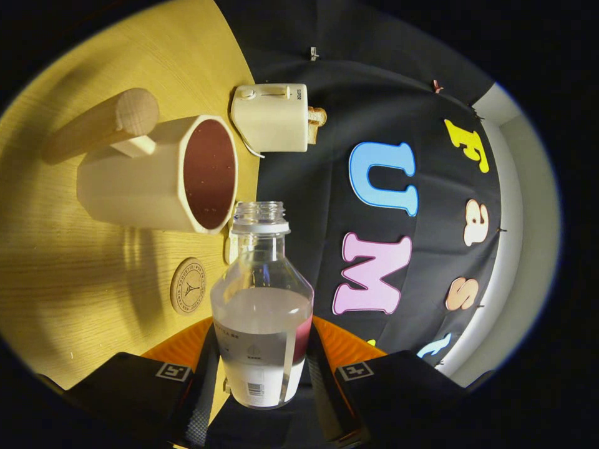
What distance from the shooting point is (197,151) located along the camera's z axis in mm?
125

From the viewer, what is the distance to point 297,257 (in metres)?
0.69

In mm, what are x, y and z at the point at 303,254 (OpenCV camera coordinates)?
(15, 118, 694)

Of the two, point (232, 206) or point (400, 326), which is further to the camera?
point (400, 326)

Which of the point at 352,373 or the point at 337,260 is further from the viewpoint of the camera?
the point at 337,260

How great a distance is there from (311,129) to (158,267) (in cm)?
42.1

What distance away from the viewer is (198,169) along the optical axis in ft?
0.44

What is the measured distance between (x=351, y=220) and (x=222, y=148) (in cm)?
61.8

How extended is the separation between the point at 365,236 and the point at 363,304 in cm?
29.0

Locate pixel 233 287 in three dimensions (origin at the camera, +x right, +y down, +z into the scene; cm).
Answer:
(-3.4, 3.8, 9.8)

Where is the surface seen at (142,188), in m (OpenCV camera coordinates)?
(-0.074, -0.021, 0.075)

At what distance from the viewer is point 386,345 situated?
0.70 m

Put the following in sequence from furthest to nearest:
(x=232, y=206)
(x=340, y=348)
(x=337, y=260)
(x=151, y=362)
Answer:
(x=337, y=260)
(x=232, y=206)
(x=340, y=348)
(x=151, y=362)

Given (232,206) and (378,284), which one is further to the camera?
(378,284)

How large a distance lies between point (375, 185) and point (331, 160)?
0.19 m

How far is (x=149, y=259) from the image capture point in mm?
157

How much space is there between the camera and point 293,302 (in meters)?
0.10

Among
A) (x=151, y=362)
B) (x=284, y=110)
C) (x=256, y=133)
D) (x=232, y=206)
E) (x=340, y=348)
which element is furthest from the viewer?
(x=256, y=133)

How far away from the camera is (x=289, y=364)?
0.10m

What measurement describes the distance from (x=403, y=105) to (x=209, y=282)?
1.10 m

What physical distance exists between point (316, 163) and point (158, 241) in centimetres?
63.3

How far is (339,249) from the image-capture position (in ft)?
2.29

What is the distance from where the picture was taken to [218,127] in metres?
0.11
